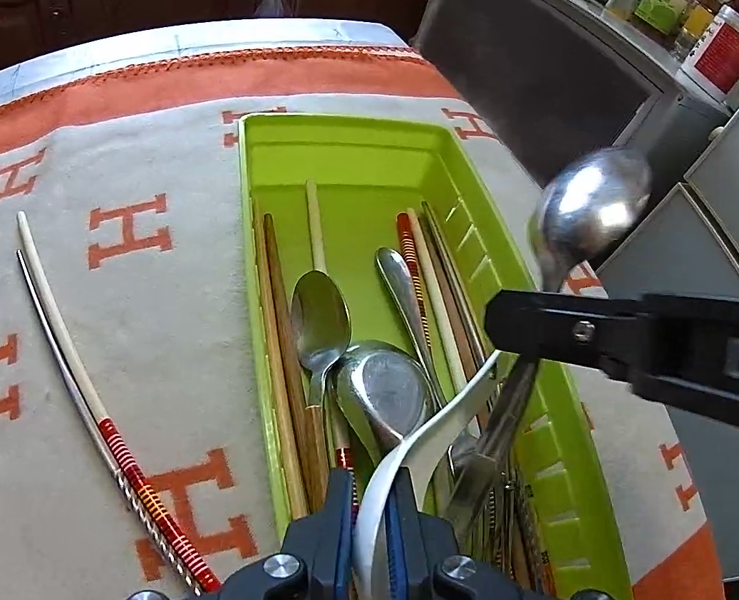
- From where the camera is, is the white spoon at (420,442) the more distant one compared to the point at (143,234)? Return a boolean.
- false
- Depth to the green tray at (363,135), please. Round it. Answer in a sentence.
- Seen from the camera, the green tray at (363,135) lies at a depth of 0.23 metres.
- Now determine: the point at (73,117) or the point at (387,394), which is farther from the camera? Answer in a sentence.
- Of the two, the point at (73,117) and the point at (387,394), the farther is the point at (73,117).
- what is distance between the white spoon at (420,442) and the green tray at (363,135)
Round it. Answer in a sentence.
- The distance of the white spoon at (420,442) from the green tray at (363,135) is about 0.17 metres.
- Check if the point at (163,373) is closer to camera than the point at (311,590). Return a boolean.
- false
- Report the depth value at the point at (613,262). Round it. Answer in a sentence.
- The point at (613,262) lies at roughly 0.60 metres from the camera.
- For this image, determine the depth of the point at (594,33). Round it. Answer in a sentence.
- The point at (594,33) sits 0.50 metres from the camera.
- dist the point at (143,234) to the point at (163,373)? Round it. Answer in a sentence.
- The distance from the point at (143,234) to the point at (163,373) is 0.08 metres.
